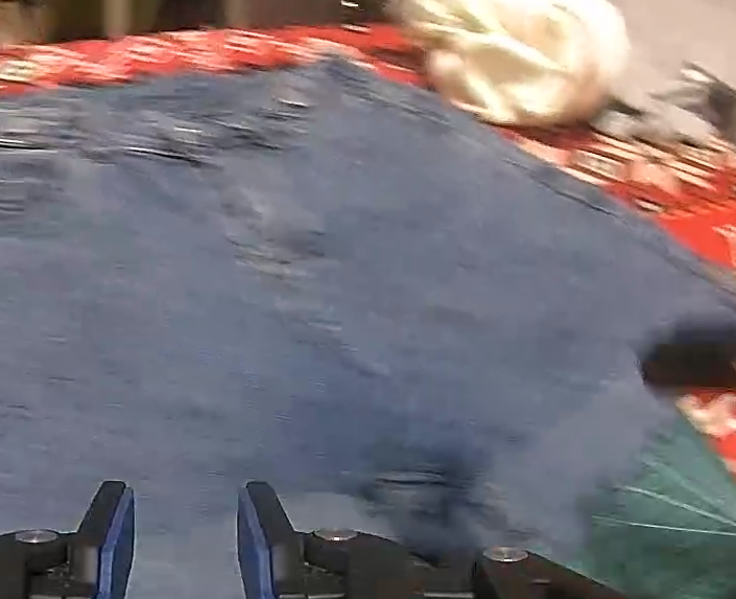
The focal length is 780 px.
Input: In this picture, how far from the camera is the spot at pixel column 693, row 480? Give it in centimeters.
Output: approx. 31.7 cm
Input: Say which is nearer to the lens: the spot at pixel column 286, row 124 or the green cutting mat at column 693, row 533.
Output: the green cutting mat at column 693, row 533
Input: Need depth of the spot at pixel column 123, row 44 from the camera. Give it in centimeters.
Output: approx. 56.3 cm
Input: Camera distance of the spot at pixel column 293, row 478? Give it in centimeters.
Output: approx. 26.5 cm
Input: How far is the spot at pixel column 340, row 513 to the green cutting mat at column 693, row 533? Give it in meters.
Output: approx. 0.152 m
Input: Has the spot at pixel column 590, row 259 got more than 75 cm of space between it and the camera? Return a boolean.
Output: false
